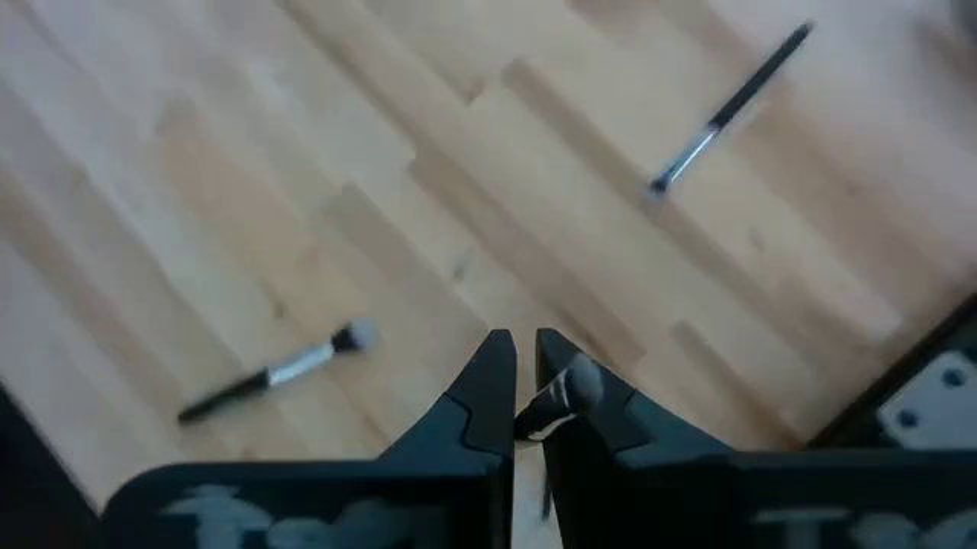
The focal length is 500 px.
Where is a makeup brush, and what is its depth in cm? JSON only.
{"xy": [354, 340], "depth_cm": 30.2}
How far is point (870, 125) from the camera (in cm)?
28.3
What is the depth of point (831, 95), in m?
0.29
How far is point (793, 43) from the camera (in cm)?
29.0
